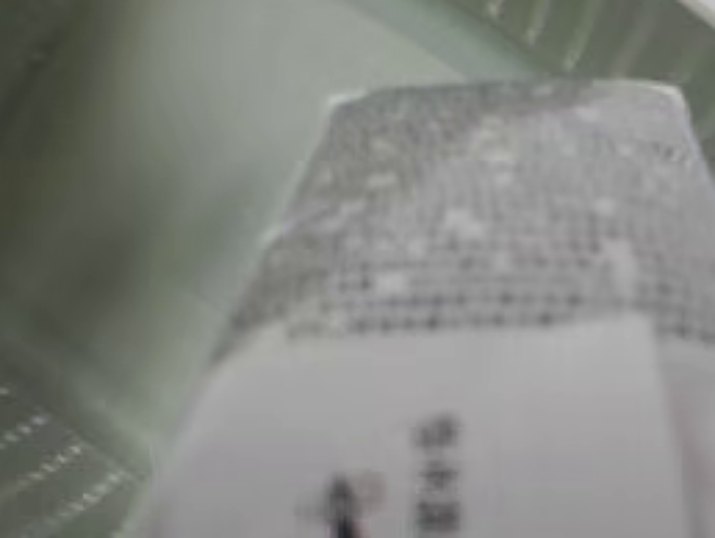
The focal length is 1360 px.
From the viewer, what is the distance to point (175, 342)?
38.7 centimetres

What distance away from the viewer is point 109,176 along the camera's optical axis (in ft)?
1.285

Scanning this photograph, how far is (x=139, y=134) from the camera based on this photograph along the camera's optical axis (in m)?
0.391

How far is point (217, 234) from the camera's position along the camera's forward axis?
38.6 centimetres

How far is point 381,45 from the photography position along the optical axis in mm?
377

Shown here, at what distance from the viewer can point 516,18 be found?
36.3cm

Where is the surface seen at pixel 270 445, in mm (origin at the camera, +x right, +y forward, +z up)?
(-4, 72, -9)

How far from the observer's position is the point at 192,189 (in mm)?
388

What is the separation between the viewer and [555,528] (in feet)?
0.208

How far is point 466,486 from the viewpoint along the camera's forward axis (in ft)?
0.217

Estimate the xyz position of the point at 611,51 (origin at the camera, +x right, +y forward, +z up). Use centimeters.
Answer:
(6.5, 34.2, 5.6)

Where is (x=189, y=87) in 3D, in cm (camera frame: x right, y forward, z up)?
(-4.7, 38.8, 5.1)
